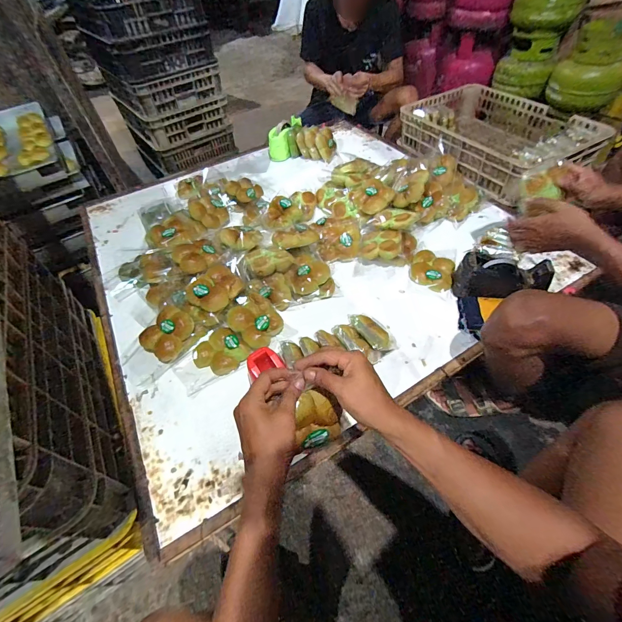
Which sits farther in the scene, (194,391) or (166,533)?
(194,391)

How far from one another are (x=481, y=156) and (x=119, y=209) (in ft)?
4.164

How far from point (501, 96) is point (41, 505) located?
1769 mm

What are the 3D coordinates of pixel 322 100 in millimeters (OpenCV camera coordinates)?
(54, -1008, 1482)

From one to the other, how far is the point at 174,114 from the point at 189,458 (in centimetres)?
145.0

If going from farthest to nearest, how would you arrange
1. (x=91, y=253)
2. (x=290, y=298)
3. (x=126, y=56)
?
(x=126, y=56), (x=91, y=253), (x=290, y=298)

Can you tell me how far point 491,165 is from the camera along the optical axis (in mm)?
1018

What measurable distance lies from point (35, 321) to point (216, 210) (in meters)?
0.618

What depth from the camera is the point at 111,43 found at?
1.151 meters

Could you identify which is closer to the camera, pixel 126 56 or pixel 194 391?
pixel 194 391

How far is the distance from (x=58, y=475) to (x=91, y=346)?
398 millimetres

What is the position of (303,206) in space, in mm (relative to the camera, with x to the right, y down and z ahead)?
(-24, -334, 1000)

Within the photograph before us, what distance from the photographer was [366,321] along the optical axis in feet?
2.281

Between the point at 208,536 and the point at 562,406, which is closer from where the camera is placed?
the point at 208,536

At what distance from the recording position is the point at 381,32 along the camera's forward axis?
122.9 cm

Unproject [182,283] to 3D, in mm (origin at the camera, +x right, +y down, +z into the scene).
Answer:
(-337, -75, 833)

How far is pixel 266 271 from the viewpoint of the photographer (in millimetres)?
788

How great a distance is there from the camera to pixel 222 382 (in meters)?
0.715

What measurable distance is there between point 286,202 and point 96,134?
91.3 cm

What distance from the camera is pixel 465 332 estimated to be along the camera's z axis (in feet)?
2.509

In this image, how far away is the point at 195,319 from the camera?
0.758m

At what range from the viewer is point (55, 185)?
1118mm

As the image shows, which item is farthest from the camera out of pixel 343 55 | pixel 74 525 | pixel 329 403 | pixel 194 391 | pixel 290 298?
pixel 343 55
